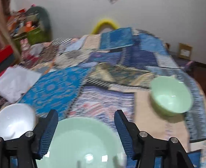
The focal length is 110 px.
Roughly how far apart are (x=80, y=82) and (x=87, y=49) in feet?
1.498

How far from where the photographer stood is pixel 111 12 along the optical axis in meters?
1.313

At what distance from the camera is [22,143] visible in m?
0.054

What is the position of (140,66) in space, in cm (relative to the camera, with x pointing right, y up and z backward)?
(18.1, 8.1, -51.2)

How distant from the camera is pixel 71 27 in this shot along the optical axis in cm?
154.7

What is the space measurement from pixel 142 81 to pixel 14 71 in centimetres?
88.4

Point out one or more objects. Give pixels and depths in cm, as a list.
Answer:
- green plate (79, 161): 19.3 cm

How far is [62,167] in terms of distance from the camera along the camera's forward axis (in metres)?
0.177

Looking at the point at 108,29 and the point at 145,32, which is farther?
the point at 108,29

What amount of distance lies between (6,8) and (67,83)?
7.013 feet

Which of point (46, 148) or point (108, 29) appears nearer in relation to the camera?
point (46, 148)

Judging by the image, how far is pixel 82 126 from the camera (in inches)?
9.73

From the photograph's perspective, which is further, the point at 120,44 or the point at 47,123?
the point at 120,44

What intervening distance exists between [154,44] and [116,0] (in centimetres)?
97.9

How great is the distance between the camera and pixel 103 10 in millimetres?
1315

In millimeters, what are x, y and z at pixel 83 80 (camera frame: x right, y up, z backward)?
(-69, 12, -392)

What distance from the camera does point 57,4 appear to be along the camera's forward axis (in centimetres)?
130.0

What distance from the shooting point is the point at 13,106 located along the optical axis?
252 millimetres
